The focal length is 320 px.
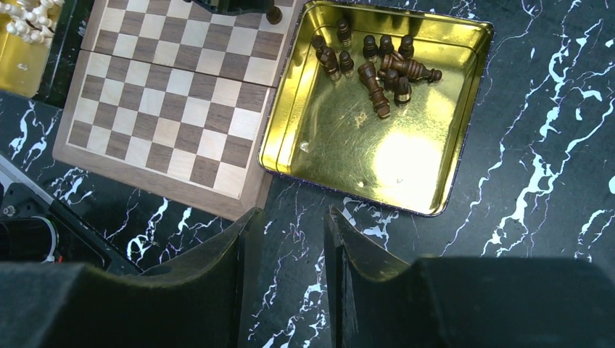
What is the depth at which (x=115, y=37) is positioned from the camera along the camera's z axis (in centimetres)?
38.4

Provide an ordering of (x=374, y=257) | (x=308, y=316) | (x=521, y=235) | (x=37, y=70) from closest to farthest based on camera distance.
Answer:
1. (x=374, y=257)
2. (x=521, y=235)
3. (x=308, y=316)
4. (x=37, y=70)

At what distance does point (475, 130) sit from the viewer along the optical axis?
0.299 meters

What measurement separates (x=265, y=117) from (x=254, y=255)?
0.704 feet

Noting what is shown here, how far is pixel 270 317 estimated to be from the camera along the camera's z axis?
33.3cm

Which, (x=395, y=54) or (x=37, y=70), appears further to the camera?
(x=37, y=70)

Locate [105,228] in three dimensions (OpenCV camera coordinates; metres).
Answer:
(-0.257, 0.064, 0.396)

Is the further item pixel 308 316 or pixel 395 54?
pixel 308 316

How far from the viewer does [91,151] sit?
1.245 ft

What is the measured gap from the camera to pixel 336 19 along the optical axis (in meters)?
0.313

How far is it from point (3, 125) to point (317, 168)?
47.7 centimetres

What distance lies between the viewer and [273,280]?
33.6 centimetres

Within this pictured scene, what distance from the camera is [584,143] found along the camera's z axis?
0.903ft

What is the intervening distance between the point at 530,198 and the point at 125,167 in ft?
1.391

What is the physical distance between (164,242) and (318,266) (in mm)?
189

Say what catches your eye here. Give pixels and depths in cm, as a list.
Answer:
- tin (341,145): 32.4 cm

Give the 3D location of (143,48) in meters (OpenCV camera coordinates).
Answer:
(-0.195, -0.153, 0.371)

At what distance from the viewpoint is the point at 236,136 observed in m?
0.332
